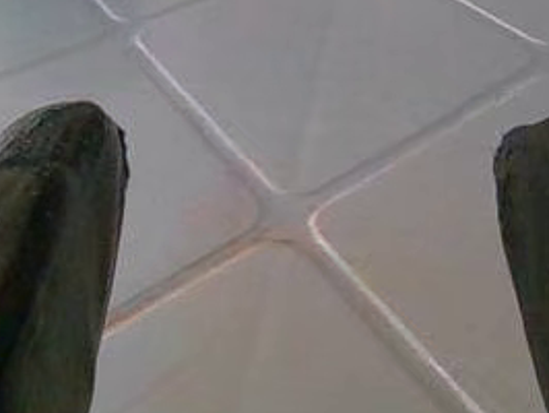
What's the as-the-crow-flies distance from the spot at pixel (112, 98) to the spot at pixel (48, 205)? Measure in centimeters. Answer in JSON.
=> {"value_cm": 17.6}
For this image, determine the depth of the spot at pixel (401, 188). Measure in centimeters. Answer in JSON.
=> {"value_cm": 20.8}
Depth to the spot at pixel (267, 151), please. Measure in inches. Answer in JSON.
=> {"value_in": 8.7}
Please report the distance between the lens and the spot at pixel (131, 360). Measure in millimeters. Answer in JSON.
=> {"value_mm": 168}
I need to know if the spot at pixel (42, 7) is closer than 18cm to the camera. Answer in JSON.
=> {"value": false}
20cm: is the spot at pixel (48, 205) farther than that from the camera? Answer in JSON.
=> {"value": false}
